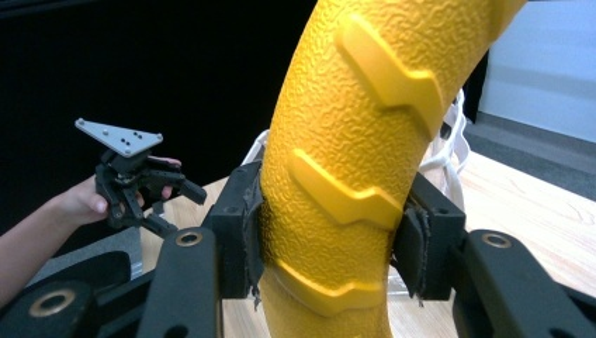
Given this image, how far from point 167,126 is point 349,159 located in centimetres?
123.2

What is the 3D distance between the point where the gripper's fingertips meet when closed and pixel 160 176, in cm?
36.9

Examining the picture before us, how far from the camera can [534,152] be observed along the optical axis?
1.482 meters

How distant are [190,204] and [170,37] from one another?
0.727m

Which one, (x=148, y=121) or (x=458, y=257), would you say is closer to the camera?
(x=458, y=257)

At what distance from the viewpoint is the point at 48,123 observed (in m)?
0.993

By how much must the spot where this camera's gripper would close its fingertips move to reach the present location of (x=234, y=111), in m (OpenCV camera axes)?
(-0.276, -0.245, 1.173)

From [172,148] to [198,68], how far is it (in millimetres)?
334

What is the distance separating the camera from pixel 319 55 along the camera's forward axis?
0.066m

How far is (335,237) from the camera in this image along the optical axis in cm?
7.4

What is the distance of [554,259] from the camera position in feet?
1.163

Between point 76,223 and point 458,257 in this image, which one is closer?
point 458,257

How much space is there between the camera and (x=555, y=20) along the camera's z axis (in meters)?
1.252

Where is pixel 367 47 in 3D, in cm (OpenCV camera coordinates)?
(1.4, -2.4, 6.0)

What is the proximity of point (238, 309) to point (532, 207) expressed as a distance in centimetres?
42.2

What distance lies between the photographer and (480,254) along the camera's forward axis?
6.4 cm

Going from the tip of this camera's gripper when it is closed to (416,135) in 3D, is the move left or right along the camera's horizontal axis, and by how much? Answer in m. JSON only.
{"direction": "right", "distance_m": 0.018}

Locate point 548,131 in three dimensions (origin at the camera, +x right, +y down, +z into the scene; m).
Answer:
(1.178, -0.173, 1.420)

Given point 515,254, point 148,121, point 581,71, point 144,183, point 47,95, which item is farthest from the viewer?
point 581,71

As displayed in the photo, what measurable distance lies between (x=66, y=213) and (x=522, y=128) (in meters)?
1.825

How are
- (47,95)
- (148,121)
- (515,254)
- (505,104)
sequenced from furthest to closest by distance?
1. (505,104)
2. (148,121)
3. (47,95)
4. (515,254)

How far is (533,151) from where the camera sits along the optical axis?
4.864ft

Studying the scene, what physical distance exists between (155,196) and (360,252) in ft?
1.374

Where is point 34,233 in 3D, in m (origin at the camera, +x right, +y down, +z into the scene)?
(-0.353, 0.086, 0.407)

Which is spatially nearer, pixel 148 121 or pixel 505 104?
pixel 148 121

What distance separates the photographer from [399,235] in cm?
8.3

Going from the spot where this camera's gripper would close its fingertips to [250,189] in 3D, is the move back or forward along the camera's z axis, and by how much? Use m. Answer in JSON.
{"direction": "back", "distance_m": 0.028}
